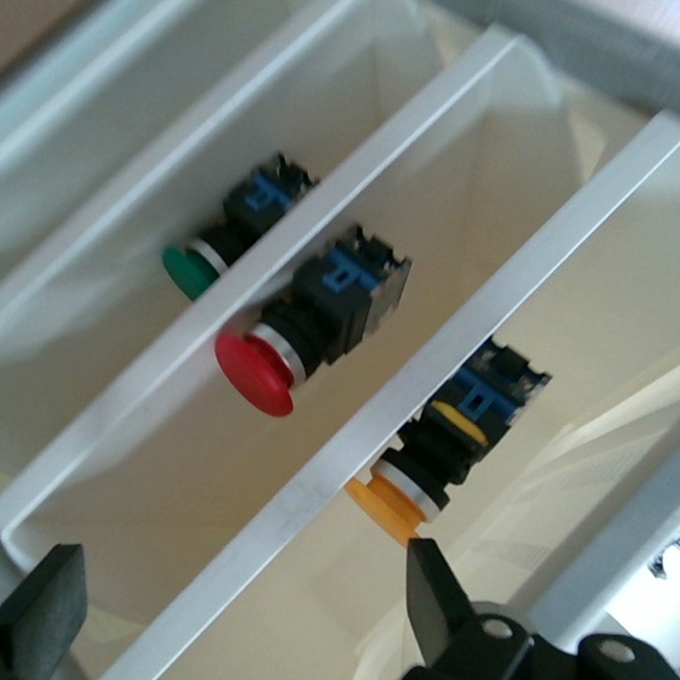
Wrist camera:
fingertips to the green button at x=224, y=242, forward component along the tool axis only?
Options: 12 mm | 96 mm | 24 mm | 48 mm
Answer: 96 mm
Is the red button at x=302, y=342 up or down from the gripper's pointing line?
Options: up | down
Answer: up
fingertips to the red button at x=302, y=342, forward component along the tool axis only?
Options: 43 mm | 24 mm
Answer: 43 mm
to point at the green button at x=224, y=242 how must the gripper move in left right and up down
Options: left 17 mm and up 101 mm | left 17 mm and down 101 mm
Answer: left 17 mm and up 101 mm
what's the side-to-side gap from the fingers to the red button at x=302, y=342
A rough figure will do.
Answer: right 17 mm
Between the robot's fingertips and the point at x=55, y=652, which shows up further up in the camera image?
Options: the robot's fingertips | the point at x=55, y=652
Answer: the robot's fingertips
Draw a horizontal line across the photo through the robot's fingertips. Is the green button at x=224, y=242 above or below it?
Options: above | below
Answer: above
